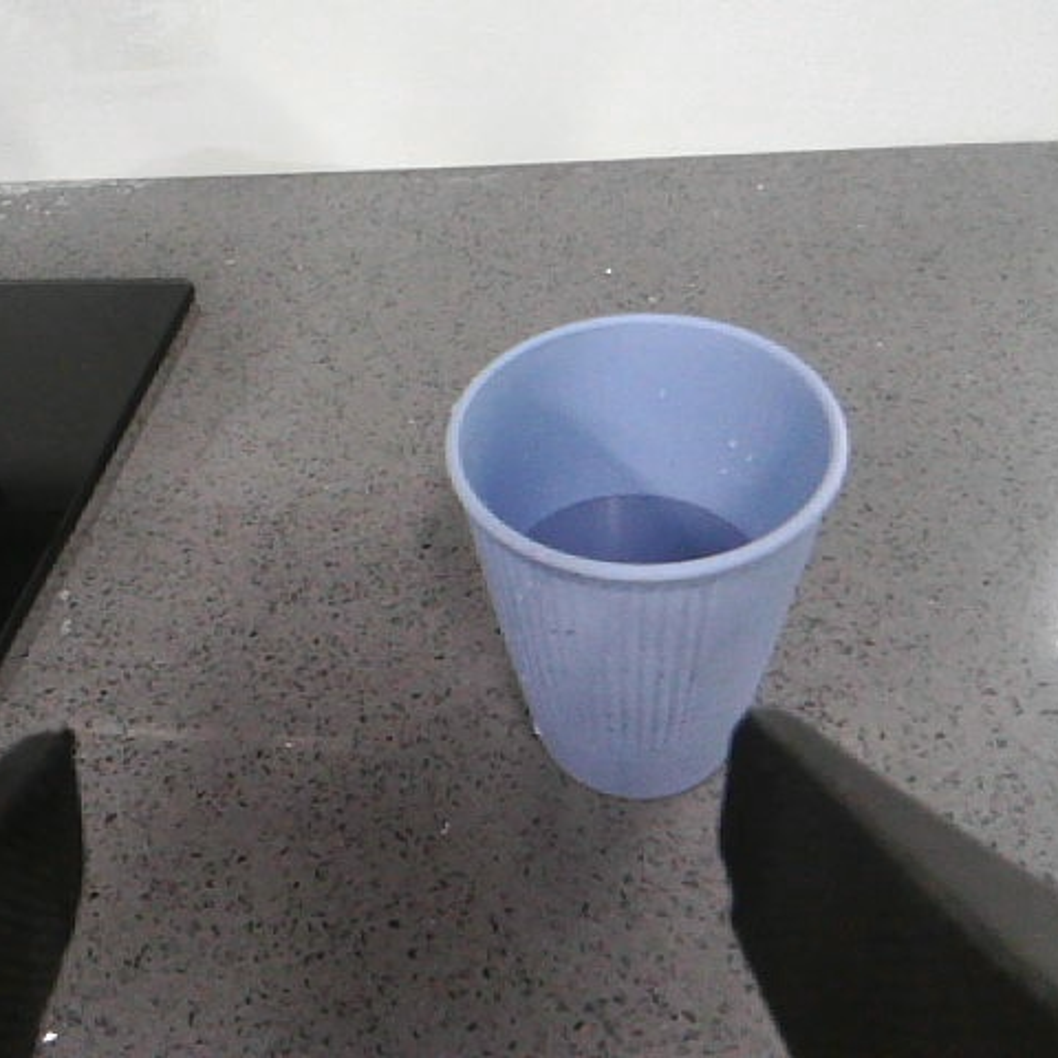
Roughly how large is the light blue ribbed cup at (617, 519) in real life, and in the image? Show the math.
Real span ≈ 10.9 cm
Opposite edges: (533, 725), (700, 319)
Apparent span = √((700 - 533)² + (725 - 319)²) = 439 px
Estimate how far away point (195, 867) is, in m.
0.288
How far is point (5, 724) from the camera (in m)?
0.331
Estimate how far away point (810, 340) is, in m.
0.403
